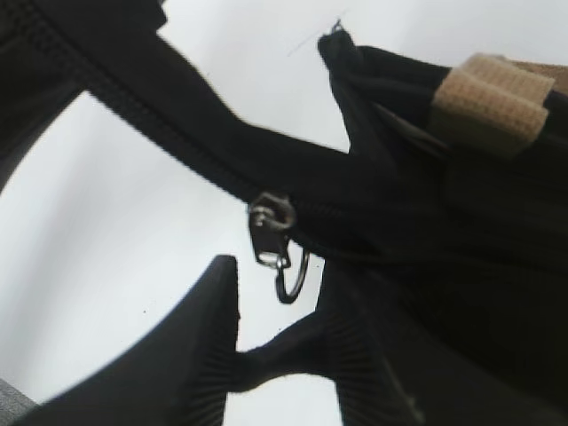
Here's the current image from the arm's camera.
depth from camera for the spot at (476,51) The spot at (476,51) sits about 29.4 cm away.
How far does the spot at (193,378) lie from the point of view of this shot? It's roughly 6.7 cm from the lens.
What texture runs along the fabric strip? Fine ridged teeth
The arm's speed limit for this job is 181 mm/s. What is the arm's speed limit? 181 mm/s
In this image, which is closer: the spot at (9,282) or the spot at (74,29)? The spot at (74,29) is closer.
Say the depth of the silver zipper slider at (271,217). I'd say 10.2 cm.
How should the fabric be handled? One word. Gently
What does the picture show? A close-up of black fabric with a zipper and a metal slider, over a pale surface, with dark gripper fingers at the bottom.
